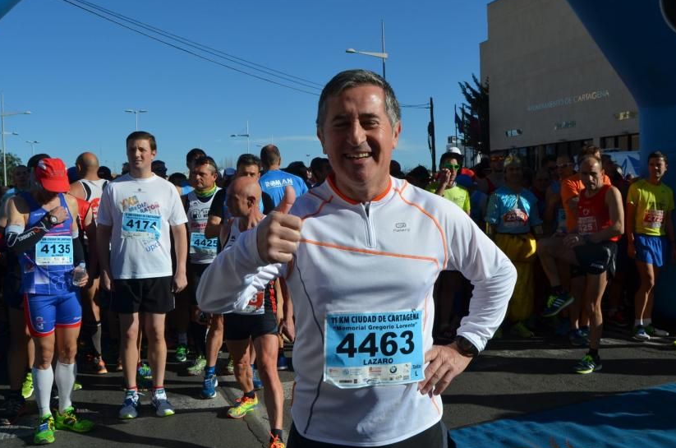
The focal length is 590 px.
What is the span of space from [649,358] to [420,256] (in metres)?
4.91

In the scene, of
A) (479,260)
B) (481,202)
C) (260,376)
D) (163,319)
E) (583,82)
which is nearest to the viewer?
(479,260)

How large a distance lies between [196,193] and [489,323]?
4570mm

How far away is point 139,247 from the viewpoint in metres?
4.58

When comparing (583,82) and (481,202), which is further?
(583,82)

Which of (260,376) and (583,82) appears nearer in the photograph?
(260,376)

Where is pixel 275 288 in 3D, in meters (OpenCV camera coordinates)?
(-0.44, 0.46, 4.15)

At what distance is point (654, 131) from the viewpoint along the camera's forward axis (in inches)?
268

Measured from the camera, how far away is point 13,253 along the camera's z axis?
4.17 meters

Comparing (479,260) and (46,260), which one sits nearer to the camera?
(479,260)

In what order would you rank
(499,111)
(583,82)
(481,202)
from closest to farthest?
(481,202), (583,82), (499,111)

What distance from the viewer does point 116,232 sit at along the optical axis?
4592 millimetres

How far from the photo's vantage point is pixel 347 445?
5.82ft

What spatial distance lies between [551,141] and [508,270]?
30.9 m

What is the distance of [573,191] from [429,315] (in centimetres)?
497

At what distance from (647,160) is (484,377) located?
340 centimetres

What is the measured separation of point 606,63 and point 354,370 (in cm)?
2798

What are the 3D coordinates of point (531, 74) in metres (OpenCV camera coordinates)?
(10.53, -8.12, 31.76)

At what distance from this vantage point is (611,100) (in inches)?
1032

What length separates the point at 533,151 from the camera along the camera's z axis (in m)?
32.4

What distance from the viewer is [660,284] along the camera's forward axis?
6.78 metres

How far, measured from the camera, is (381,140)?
69.6 inches

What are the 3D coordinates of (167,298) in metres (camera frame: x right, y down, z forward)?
(-1.34, 0.59, 4.64)
